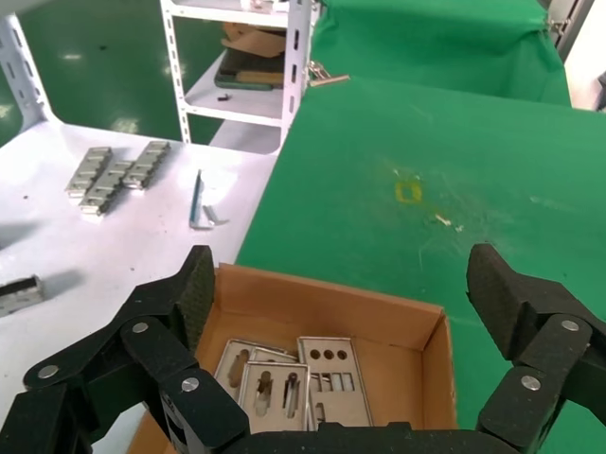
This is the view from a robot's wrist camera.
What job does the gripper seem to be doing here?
It seems to be picking metal parts from a cardboard box or putting them into it.
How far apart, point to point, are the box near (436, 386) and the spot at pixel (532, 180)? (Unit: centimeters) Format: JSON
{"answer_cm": 34.7}
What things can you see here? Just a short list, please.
Cardboard box, metal parts, white shelf, green mat, black gripper
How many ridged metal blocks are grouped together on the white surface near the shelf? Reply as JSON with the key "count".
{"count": 3}
